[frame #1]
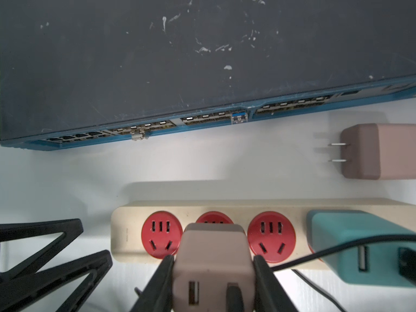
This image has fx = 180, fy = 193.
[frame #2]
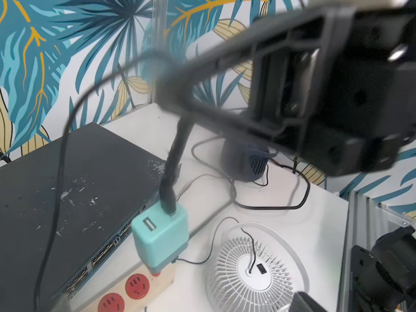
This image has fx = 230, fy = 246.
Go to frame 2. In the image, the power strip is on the left.
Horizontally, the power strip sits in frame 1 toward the right.
